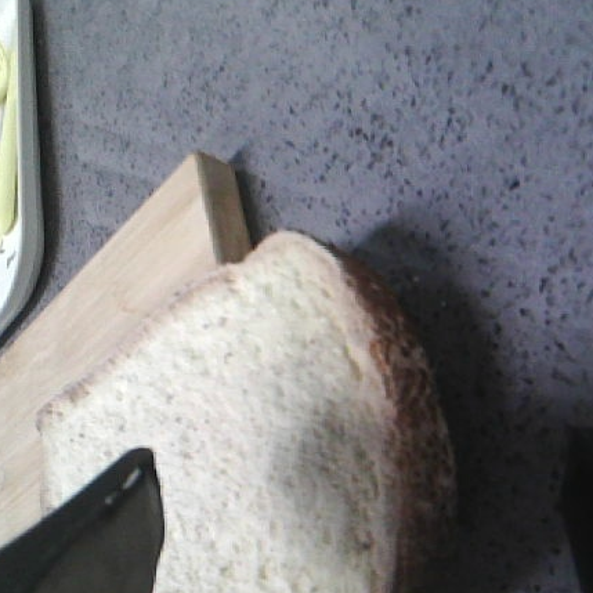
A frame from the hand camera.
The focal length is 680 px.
Lining my fingers up with the bread takes a sideways move of 20 millimeters to the left.
